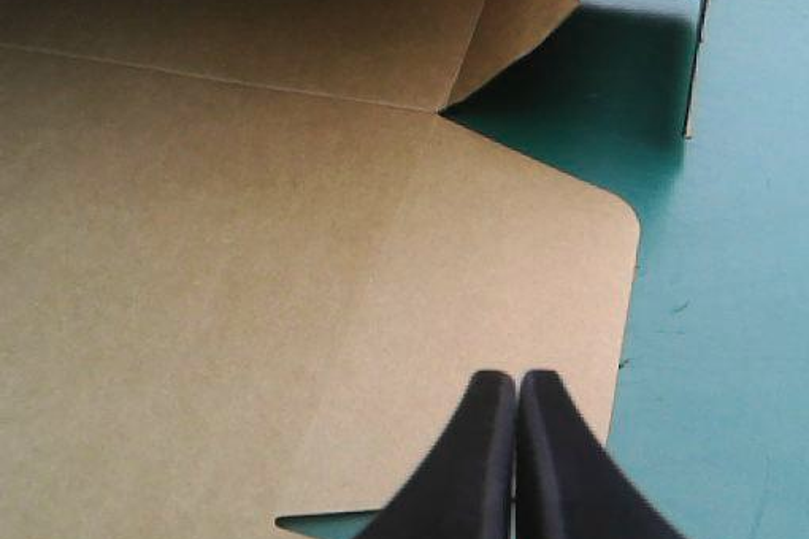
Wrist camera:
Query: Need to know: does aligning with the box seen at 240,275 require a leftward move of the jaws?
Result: Yes.
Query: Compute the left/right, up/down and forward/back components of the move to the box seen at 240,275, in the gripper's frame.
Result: Left: 4.0 inches; down: 2.0 inches; forward: 6.6 inches.
